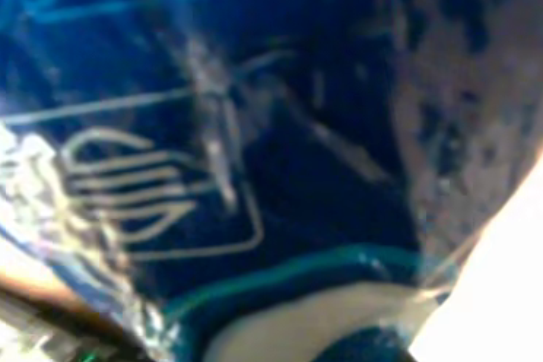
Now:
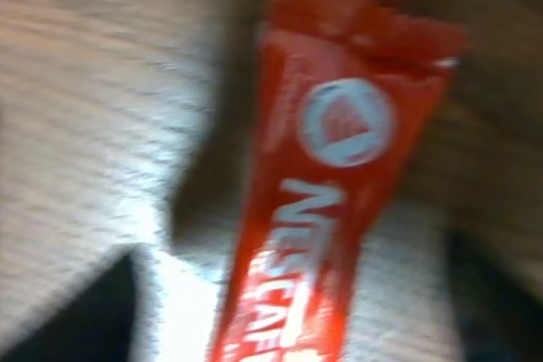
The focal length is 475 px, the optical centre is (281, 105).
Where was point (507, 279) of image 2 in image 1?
on the gripper
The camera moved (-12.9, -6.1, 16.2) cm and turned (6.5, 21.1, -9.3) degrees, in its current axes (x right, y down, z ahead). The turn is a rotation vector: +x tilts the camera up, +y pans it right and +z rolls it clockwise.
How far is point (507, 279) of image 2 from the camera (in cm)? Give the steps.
Same point in image 1: it moves with the camera, so can't triangulate
Estimated depth ≈ 7.4 cm
